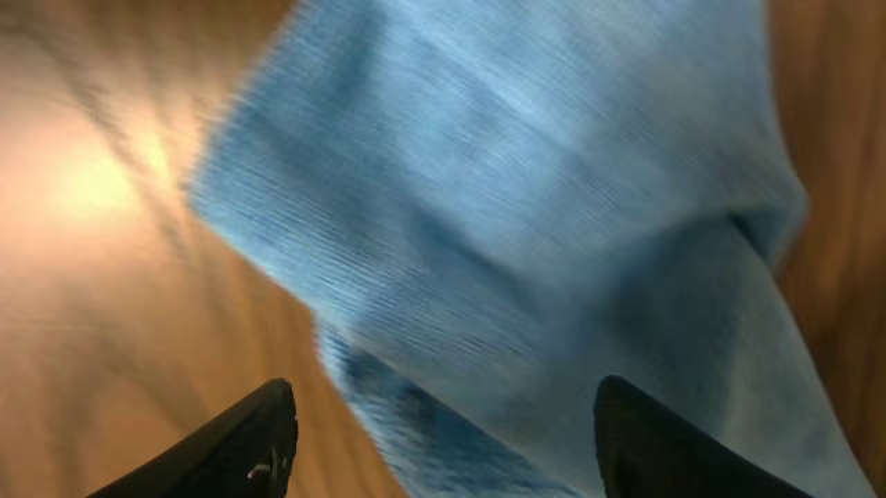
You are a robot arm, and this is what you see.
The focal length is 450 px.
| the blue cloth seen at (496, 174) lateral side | Right. |
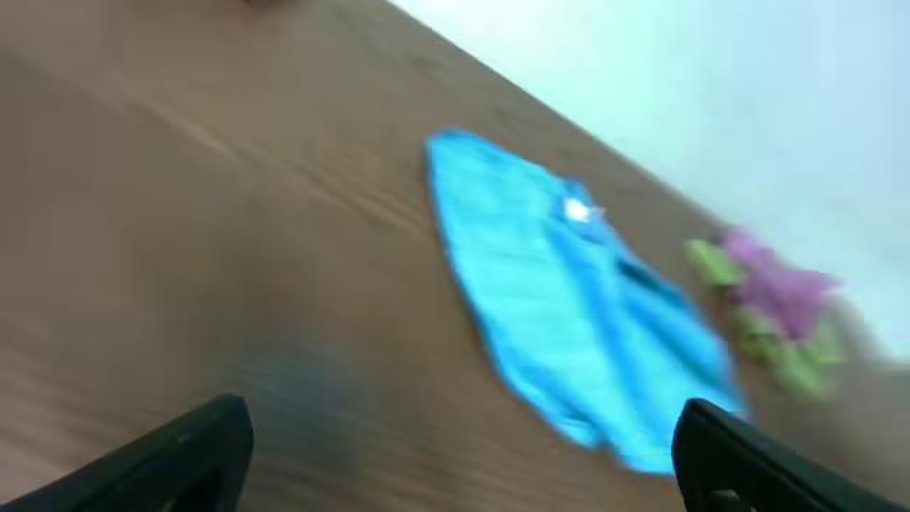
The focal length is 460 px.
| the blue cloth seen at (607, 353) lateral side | Right. |
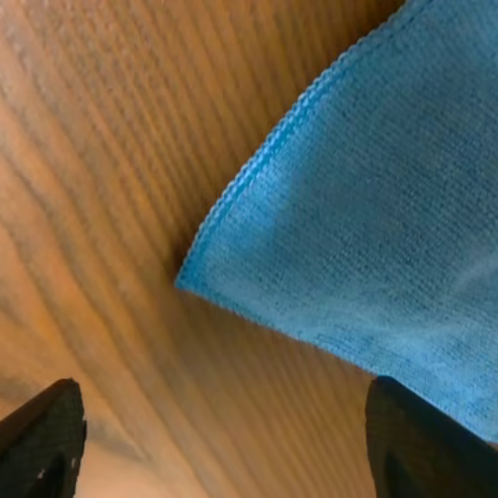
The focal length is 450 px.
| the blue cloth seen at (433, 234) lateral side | Right. |
